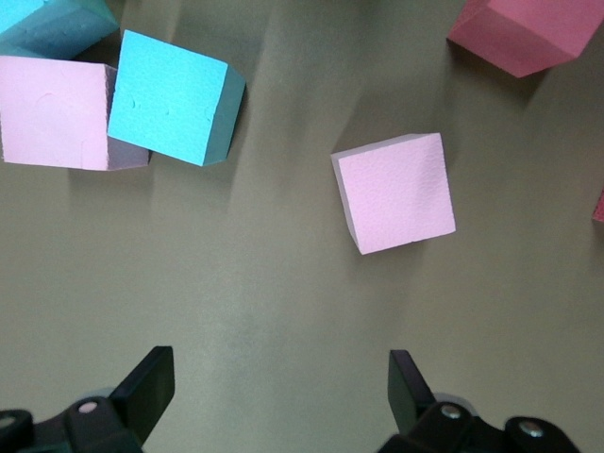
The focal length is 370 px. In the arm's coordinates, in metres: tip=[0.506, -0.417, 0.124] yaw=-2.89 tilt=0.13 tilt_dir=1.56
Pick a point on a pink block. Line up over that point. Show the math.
Pink block: pixel (55, 103)
Going straight down, the gripper lands at: (297, 272)
Error right in the image ≈ -0.135 m
Error up in the image ≈ 0.126 m
Image right, in the arm's axes = (cos(yaw), sin(yaw)) = (cos(-2.89), sin(-2.89)) = (-0.969, -0.249)
Image up, in the arm's axes = (-sin(yaw), cos(yaw)) = (0.249, -0.969)
Move = error right × image right + error up × image up = -0.135 × (-0.969, -0.249) + 0.126 × (0.249, -0.969) = (0.162, -0.088) m
Goal = tip + move = (0.506, -0.417) + (0.162, -0.088) = (0.668, -0.505) m
Distance to move = √(0.162² + (-0.088)²) = 0.184 m
Lined up before moving (within 0.02 m)? 0.184 ≥ 0.02, so no
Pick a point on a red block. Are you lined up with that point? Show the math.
Red block: pixel (525, 37)
Going straight down, the gripper lands at: (297, 272)
Error right in the image ≈ 0.132 m
Error up in the image ≈ 0.156 m
Image right, in the arm's axes = (cos(yaw), sin(yaw)) = (cos(-2.89), sin(-2.89)) = (-0.969, -0.249)
Image up, in the arm's axes = (-sin(yaw), cos(yaw)) = (0.249, -0.969)
Move = error right × image right + error up × image up = 0.132 × (-0.969, -0.249) + 0.156 × (0.249, -0.969) = (-0.089, -0.184) m
Goal = tip + move = (0.506, -0.417) + (-0.089, -0.184) = (0.417, -0.601) m
Distance to move = √((-0.089)² + (-0.184)²) = 0.204 m
Lined up (within 0.02 m)? 0.204 ≥ 0.02, so no
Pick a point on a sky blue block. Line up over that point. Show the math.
Sky blue block: pixel (176, 98)
Going straight down, the gripper lands at: (297, 272)
Error right in the image ≈ -0.062 m
Error up in the image ≈ 0.127 m
Image right, in the arm's axes = (cos(yaw), sin(yaw)) = (cos(-2.89), sin(-2.89)) = (-0.969, -0.249)
Image up, in the arm's axes = (-sin(yaw), cos(yaw)) = (0.249, -0.969)
Move = error right × image right + error up × image up = -0.062 × (-0.969, -0.249) + 0.127 × (0.249, -0.969) = (0.092, -0.108) m
Goal = tip + move = (0.506, -0.417) + (0.092, -0.108) = (0.598, -0.525) m
Distance to move = √(0.092² + (-0.108)²) = 0.142 m
Lined up before moving (within 0.02 m)? 0.142 ≥ 0.02, so no
